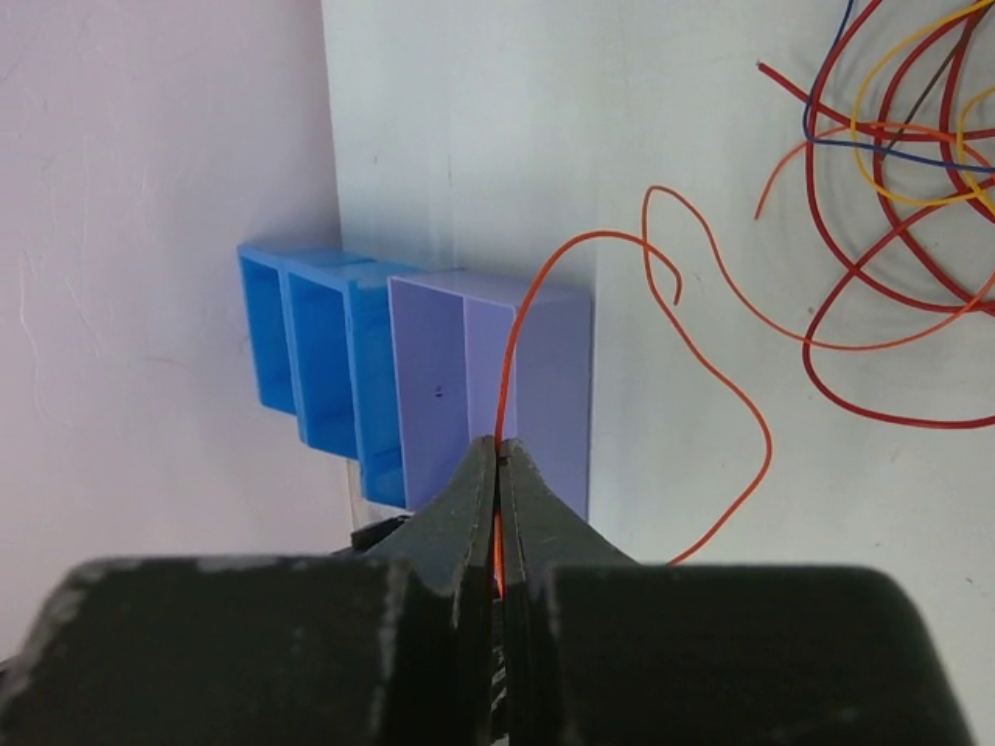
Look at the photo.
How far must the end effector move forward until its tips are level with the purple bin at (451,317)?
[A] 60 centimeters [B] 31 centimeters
B
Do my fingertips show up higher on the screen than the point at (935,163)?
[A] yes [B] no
B
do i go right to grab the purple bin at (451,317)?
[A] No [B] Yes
A
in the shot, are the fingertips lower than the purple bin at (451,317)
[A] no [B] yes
B
